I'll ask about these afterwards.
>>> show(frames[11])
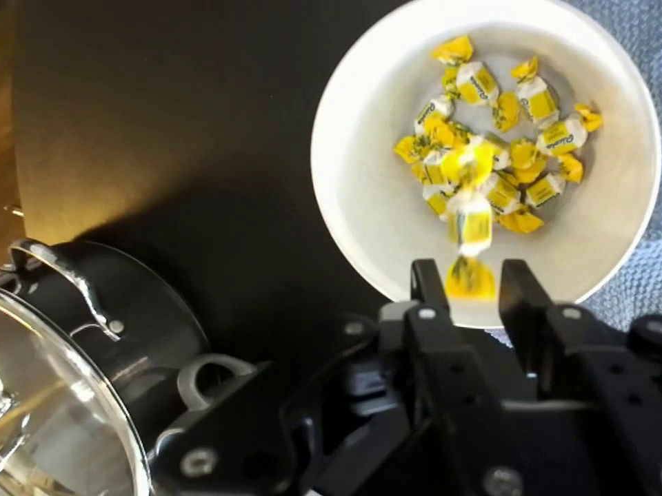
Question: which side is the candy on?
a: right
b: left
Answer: a

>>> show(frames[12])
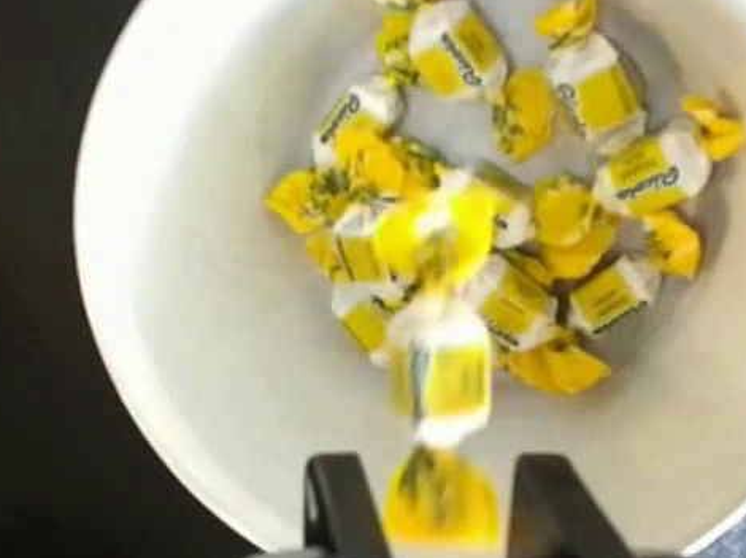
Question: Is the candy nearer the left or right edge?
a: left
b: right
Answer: b

